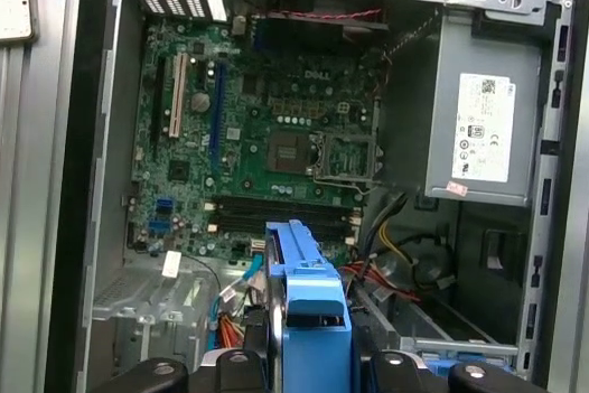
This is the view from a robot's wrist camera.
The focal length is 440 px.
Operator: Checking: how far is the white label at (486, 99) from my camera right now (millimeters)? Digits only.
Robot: 325
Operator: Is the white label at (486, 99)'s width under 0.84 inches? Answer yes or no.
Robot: No.
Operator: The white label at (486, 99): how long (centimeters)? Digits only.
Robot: 7.6
